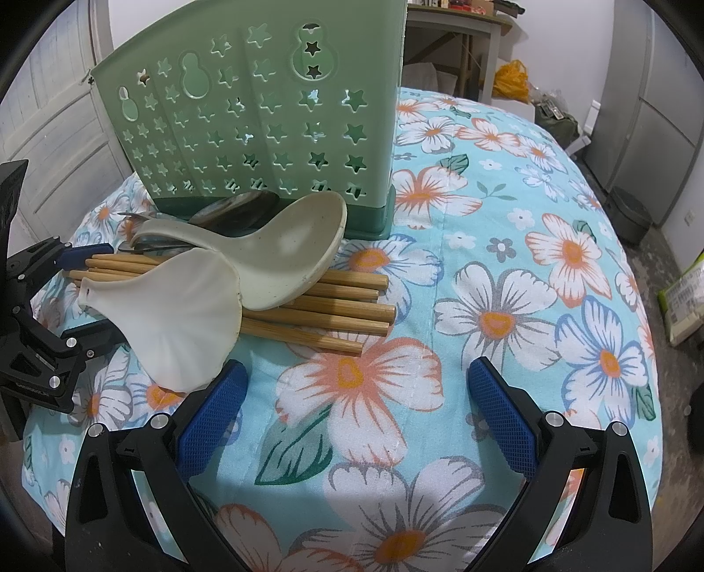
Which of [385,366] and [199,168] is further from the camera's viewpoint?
[199,168]

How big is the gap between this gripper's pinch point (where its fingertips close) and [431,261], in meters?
0.061

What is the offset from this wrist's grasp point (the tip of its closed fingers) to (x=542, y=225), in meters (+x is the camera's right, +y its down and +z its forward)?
(0.113, -0.077, 0.008)

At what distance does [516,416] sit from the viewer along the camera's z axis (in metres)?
0.067

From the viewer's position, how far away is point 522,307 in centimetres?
11.3

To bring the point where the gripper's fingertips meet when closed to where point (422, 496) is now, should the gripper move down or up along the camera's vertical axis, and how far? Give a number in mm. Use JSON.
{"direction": "down", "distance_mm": 35}

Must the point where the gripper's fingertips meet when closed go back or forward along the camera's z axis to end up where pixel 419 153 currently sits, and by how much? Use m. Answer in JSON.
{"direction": "forward", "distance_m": 0.063}

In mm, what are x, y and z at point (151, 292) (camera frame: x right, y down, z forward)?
(-97, 1, 98)

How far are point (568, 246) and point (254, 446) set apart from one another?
0.192 meters

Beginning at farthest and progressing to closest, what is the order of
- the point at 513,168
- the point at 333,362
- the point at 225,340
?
the point at 513,168 > the point at 333,362 > the point at 225,340

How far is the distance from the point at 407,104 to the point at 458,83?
1308mm

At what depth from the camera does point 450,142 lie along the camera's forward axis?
0.640ft

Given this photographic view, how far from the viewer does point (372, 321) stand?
111 millimetres

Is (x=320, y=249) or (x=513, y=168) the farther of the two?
(x=513, y=168)

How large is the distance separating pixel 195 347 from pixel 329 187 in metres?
0.094

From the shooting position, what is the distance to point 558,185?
0.170m

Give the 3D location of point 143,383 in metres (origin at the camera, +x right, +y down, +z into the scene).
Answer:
(-0.098, 0.043, 0.087)

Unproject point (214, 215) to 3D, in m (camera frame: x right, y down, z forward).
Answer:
(-0.077, -0.039, 0.124)

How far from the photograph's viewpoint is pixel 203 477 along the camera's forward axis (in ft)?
0.231

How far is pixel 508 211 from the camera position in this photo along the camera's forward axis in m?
0.146

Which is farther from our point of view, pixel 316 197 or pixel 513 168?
pixel 513 168

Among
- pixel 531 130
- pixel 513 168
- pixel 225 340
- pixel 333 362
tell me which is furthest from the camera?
pixel 531 130

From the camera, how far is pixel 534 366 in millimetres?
97

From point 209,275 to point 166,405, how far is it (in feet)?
0.194

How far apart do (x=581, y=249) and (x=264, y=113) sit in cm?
19.0

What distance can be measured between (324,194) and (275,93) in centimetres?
5.0

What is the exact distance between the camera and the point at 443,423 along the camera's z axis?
0.289 feet
